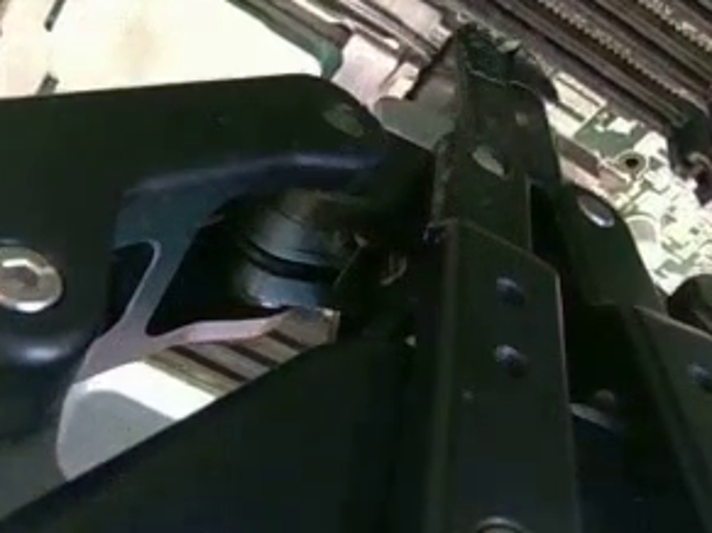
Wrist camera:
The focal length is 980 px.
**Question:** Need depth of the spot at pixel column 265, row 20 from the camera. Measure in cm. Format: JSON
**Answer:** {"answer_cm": 16}

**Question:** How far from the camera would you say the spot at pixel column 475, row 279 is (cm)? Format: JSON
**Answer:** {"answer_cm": 9}

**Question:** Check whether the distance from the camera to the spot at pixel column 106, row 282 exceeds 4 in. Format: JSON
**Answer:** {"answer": false}

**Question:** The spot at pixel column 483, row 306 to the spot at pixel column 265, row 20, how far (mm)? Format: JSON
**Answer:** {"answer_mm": 91}

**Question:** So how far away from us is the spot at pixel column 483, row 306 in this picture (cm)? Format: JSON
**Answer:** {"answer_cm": 9}

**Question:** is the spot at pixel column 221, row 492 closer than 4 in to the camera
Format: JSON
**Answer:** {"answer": true}

